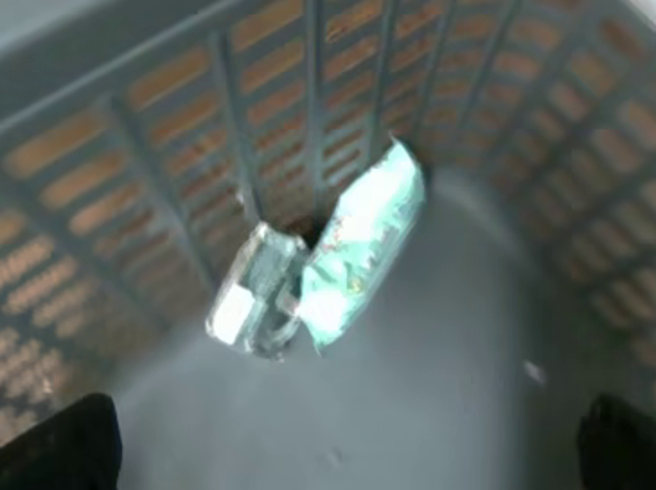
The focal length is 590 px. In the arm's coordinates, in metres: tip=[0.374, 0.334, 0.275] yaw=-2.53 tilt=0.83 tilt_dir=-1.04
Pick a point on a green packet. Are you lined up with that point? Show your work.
Green packet: pixel (351, 250)
Where the gripper would land, going straight down: (300, 442)
Offset right in the image ≈ 0.023 m
Offset up in the image ≈ 0.101 m
Image right, in the arm's axes = (cos(yaw), sin(yaw)) = (cos(-2.53), sin(-2.53)) = (-0.819, -0.574)
Image up, in the arm's axes = (-sin(yaw), cos(yaw)) = (0.574, -0.819)
Move = offset right × image right + offset up × image up = 0.023 × (-0.819, -0.574) + 0.101 × (0.574, -0.819) = (0.039, -0.096) m
Target = tip + move = (0.374, 0.334) + (0.039, -0.096) = (0.413, 0.238) m
Distance to move = √(0.039² + (-0.096)²) = 0.104 m
Lined up (within 0.02 m)? 0.104 ≥ 0.02, so no
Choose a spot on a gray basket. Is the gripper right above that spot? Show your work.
Gray basket: pixel (304, 8)
Where the gripper would land, going straight down: (300, 442)
Offset right in the image ≈ -0.008 m
Offset up in the image ≈ 0.126 m
Image right, in the arm's axes = (cos(yaw), sin(yaw)) = (cos(-2.53), sin(-2.53)) = (-0.819, -0.574)
Image up, in the arm's axes = (-sin(yaw), cos(yaw)) = (0.574, -0.819)
Move = offset right × image right + offset up × image up = -0.008 × (-0.819, -0.574) + 0.126 × (0.574, -0.819) = (0.079, -0.099) m
Target = tip + move = (0.374, 0.334) + (0.079, -0.099) = (0.453, 0.235) m
Distance to move = √(0.079² + (-0.099)²) = 0.127 m
Lined up (within 0.02 m)? 0.127 ≥ 0.02, so no
